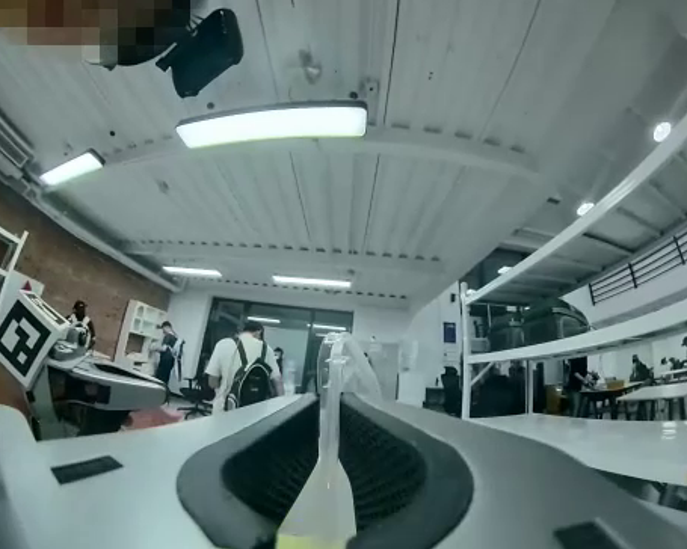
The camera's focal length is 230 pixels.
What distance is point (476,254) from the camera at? It's roughly 2.5 metres from the lens.
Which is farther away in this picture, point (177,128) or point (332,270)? Point (332,270) is further away.
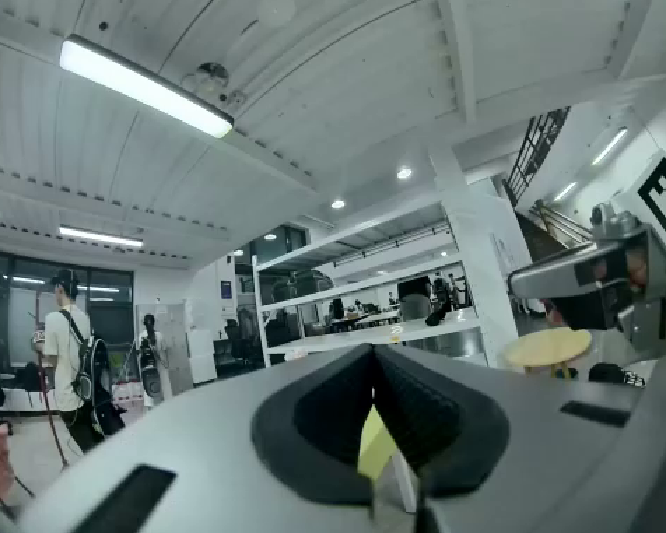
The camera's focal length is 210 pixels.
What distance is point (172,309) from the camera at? It's roughly 3.7 metres from the lens.
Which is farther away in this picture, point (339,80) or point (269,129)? Point (269,129) is further away.
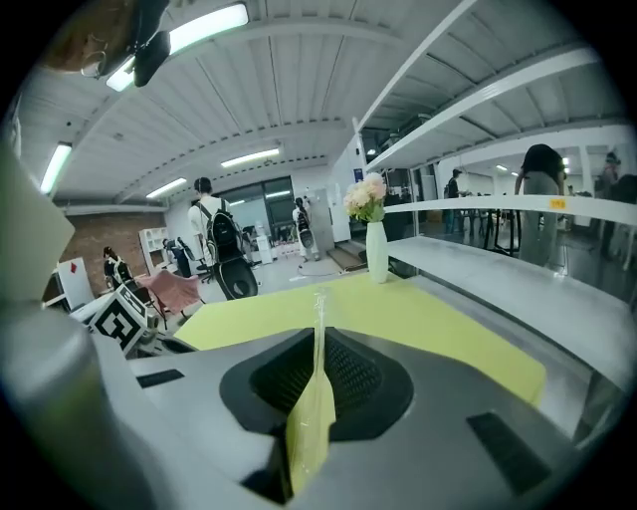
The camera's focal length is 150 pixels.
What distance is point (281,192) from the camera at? It's roughly 4.3 metres from the lens.
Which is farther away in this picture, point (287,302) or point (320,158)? Point (320,158) is further away.
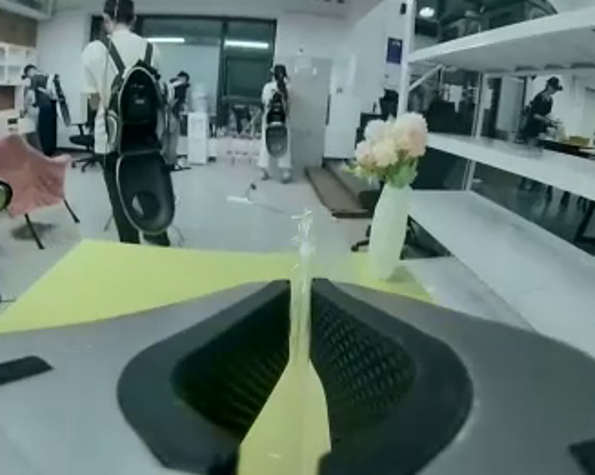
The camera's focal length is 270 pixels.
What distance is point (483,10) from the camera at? It's roughly 0.8 metres from the lens.
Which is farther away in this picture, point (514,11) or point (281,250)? Point (281,250) is further away.
